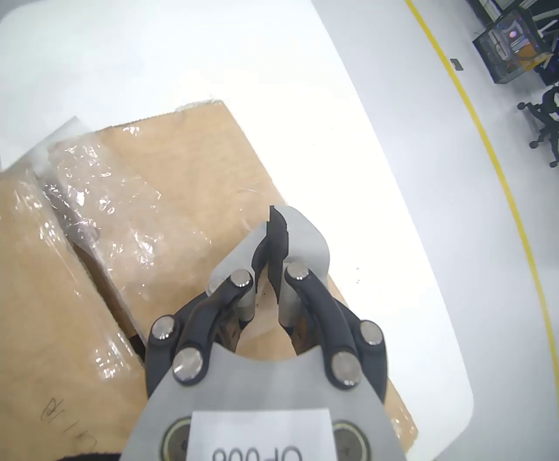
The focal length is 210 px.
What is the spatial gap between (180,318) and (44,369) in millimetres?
105

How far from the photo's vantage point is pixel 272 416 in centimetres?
4.7

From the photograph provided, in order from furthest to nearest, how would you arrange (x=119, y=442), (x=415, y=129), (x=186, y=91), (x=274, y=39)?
(x=415, y=129)
(x=274, y=39)
(x=186, y=91)
(x=119, y=442)

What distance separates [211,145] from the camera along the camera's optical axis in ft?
0.486

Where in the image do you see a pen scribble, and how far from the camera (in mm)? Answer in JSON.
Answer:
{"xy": [65, 418], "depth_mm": 103}

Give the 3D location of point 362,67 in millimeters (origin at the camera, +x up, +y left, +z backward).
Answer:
(998, -595, -1254)

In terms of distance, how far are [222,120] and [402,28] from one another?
2.153 metres

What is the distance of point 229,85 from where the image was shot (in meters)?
0.345

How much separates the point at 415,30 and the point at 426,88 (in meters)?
0.550

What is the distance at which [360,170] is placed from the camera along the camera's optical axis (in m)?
0.376

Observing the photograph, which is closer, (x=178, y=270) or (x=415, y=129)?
(x=178, y=270)

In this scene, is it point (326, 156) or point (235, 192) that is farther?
point (326, 156)

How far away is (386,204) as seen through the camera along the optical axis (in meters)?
0.376

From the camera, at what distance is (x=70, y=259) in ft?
0.377

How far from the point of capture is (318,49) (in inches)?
15.91

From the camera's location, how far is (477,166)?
1373 millimetres

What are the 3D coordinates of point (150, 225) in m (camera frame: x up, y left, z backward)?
(0.000, 0.073, -0.128)

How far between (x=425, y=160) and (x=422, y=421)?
1.400 m
